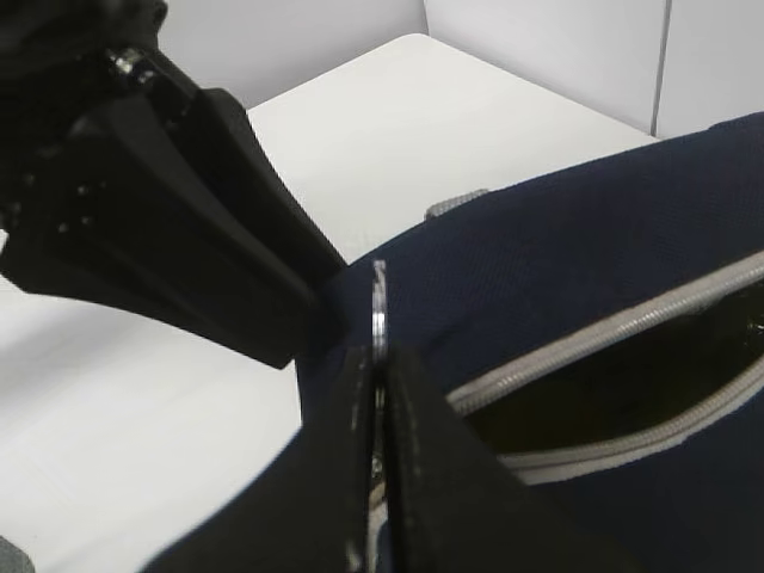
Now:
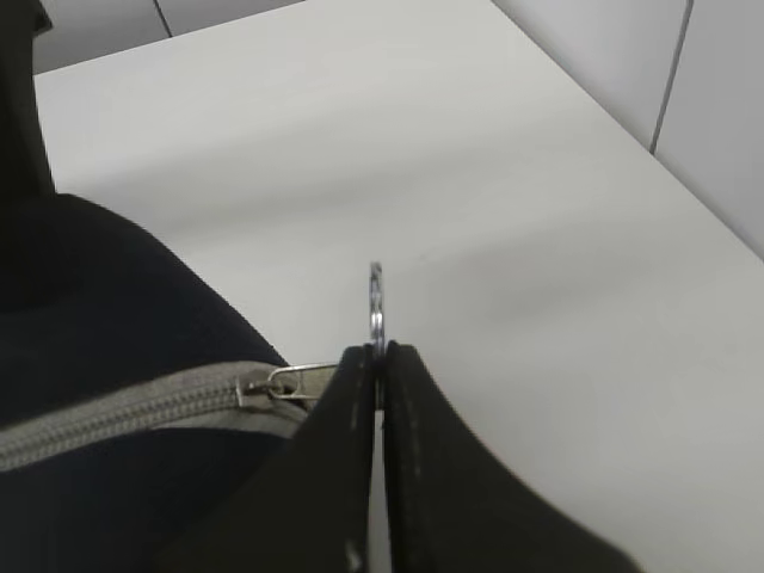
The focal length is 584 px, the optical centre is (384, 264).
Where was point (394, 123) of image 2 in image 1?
[439, 168]
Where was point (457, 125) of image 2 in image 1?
[494, 159]
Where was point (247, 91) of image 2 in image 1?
[294, 169]
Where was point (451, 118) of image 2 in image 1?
[485, 154]
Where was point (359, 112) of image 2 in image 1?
[404, 165]
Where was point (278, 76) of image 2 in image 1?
[315, 152]
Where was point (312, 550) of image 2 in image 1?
on the gripper
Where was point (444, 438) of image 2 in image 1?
on the gripper
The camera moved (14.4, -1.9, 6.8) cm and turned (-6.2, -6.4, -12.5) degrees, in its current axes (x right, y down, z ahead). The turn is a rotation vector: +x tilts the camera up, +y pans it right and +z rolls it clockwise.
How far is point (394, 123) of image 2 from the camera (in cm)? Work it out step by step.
Same point in image 1: (439, 168)
Lens distortion: small
With the camera's turn undone = (439, 168) rotated by (6.2, 6.4, 12.5) degrees = (535, 122)
Parallax in x = 535 - 394 = 141 px
Pixels from centre = 535 - 384 = 151 px
Depth = (focal length * move right - pixels from centre * move ahead) / parallax = (584 * 14.4 - 151 * 6.8) / 141 = (8409.6 - 1026.8) / 141 = 7382.8 / 141 = 52.4 cm
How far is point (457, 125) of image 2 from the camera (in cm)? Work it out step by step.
Same point in image 1: (494, 159)
Lens distortion: small
With the camera's turn undone = (494, 159) rotated by (6.2, 6.4, 12.5) degrees = (595, 124)
Parallax in x = 595 - 457 = 138 px
Pixels from centre = 595 - 384 = 211 px
Depth = (focal length * move right - pixels from centre * move ahead) / parallax = (584 * 14.4 - 211 * 6.8) / 138 = (8409.6 - 1434.8) / 138 = 6974.8 / 138 = 50.5 cm
